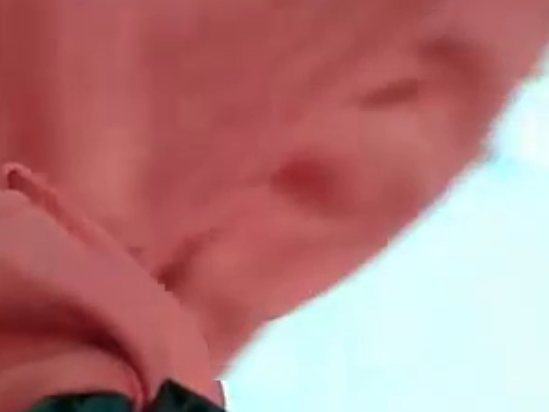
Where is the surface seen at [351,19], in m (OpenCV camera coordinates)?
(0.016, -0.038, 0.180)

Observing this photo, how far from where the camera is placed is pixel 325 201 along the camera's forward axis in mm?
185

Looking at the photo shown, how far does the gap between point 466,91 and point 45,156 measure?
0.089 m

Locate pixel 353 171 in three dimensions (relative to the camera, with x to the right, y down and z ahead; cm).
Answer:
(1.7, -0.7, 18.3)

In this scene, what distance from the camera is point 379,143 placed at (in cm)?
18.3

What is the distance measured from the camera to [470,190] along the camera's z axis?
19.3 centimetres

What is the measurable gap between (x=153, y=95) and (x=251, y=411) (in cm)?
7.9

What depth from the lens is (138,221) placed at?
0.172 meters

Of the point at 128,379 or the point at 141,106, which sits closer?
the point at 128,379

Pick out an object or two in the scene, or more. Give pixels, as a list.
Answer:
- red shirt [52, 203]

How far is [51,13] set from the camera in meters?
0.167

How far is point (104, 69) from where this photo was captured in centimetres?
17.0

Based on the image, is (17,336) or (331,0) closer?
(17,336)

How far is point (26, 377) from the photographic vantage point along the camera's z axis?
12.3 cm

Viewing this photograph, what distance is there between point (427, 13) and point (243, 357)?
86 mm

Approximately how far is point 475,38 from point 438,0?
0.011m

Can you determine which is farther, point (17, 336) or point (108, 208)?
point (108, 208)

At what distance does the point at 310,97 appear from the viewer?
0.180m
